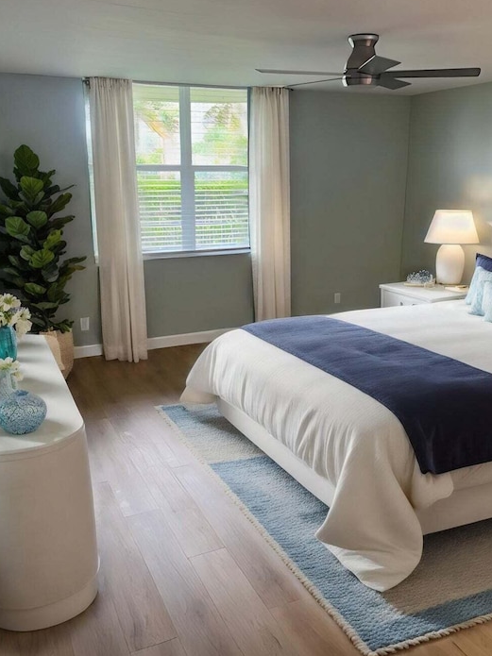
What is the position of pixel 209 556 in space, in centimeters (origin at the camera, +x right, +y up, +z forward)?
(-16, -100, 262)

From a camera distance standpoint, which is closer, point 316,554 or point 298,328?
point 316,554

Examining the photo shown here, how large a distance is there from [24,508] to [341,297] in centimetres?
475

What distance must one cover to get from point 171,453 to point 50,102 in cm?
305

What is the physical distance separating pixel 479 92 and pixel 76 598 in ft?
16.7

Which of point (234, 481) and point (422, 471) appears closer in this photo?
point (422, 471)

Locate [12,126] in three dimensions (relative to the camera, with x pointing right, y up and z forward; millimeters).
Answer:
(-1855, 1608, 4669)

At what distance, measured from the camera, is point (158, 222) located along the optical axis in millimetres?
5409

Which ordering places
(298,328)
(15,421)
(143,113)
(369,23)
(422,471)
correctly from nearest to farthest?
(15,421) < (422,471) < (369,23) < (298,328) < (143,113)

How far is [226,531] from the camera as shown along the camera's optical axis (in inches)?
110

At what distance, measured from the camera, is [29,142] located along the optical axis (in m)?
4.76

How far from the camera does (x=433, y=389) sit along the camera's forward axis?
270cm

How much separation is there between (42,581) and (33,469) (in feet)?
1.46

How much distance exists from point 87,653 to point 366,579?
43.2 inches

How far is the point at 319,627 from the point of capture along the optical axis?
2.23 metres

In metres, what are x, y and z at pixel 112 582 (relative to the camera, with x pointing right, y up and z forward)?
(-0.54, -1.04, 2.45)

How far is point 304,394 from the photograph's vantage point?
9.53 ft

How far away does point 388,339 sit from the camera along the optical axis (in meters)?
3.56

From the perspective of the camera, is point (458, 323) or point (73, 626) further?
point (458, 323)

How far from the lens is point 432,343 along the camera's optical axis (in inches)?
137

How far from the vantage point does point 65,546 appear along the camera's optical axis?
2134 millimetres

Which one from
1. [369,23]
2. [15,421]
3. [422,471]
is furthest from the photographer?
[369,23]

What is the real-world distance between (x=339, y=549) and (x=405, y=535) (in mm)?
315
